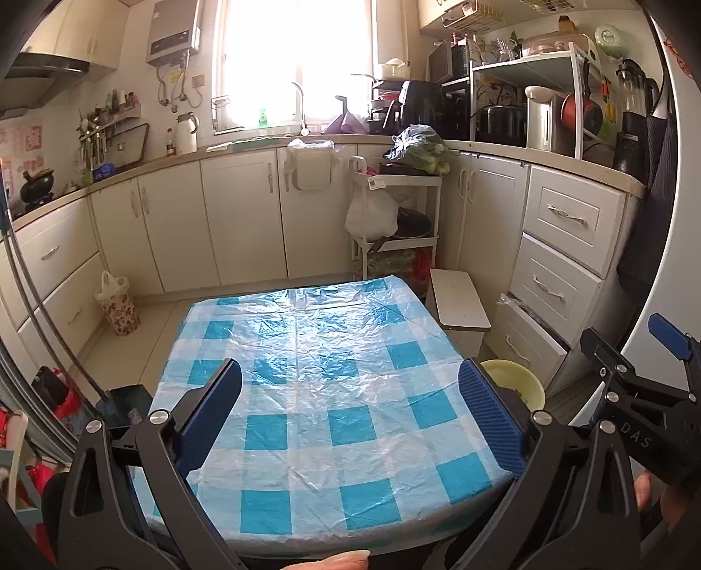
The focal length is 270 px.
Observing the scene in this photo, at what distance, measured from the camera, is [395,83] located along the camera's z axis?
4.085 ft

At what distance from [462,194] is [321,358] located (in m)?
0.934

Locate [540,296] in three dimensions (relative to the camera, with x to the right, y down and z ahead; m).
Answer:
(0.585, 0.034, 0.674)

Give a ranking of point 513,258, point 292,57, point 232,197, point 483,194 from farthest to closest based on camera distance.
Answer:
point 292,57 > point 232,197 > point 483,194 > point 513,258

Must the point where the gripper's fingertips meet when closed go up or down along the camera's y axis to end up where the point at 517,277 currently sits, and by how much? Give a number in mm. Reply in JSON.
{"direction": "up", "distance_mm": 61}

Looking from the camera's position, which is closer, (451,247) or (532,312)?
(532,312)

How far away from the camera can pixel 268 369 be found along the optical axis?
1.313 ft

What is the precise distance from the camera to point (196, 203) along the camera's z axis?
3.624 feet

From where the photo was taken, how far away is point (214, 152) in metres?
1.012

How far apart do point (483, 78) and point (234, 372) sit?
1.539 metres

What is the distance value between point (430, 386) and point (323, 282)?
3.681 feet

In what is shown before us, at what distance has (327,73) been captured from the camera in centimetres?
138.1

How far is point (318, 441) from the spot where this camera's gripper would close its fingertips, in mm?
229

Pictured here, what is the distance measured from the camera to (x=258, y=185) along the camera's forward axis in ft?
3.727

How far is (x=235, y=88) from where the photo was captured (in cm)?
133.4

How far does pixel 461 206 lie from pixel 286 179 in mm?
782

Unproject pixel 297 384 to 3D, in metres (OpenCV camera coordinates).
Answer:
(-0.076, 0.147, 0.377)

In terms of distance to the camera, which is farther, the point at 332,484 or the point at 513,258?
the point at 513,258

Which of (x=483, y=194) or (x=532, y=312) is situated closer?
(x=532, y=312)

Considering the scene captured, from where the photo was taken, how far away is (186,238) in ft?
3.850

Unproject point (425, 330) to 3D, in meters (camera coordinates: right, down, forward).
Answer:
(0.141, 0.083, 0.478)

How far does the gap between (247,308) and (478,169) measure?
92.4 centimetres

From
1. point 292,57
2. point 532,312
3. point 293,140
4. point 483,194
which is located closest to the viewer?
point 532,312

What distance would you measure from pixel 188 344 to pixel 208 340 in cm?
4.1

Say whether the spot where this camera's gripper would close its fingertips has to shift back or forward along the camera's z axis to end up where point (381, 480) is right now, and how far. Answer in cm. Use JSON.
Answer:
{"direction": "forward", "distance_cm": 11.2}

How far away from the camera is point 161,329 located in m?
1.127

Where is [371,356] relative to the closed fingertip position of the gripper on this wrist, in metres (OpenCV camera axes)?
(0.037, 0.082, 0.298)
